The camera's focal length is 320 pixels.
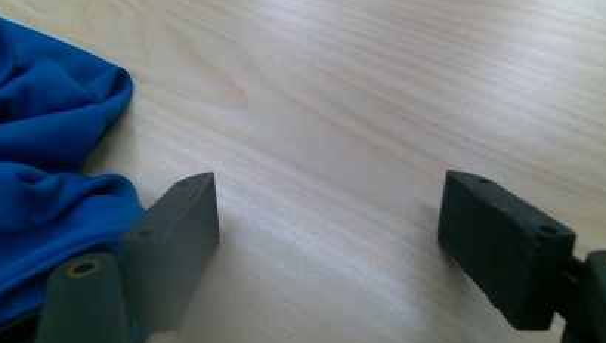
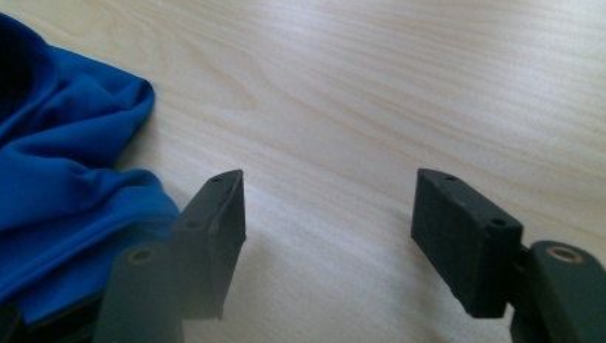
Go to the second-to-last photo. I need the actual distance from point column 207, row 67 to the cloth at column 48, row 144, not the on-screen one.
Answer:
about 71mm
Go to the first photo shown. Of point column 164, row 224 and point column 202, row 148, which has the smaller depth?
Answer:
point column 164, row 224
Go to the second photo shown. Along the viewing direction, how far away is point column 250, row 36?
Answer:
about 178mm
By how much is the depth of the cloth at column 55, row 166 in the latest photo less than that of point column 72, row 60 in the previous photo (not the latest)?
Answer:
31mm
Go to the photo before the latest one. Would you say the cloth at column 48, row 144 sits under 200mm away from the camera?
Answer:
yes
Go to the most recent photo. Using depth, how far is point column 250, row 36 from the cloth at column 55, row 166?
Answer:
about 118mm
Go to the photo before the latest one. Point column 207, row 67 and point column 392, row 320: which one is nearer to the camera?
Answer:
point column 392, row 320
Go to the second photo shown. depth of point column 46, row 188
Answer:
about 98mm
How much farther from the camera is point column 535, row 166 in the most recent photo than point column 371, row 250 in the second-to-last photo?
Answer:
22mm
